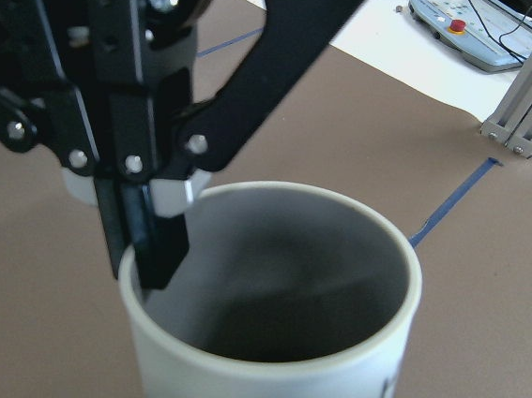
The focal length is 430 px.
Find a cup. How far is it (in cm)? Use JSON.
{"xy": [291, 300], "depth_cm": 17.0}
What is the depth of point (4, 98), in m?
0.123
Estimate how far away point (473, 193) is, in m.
0.485
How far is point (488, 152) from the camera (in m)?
0.531
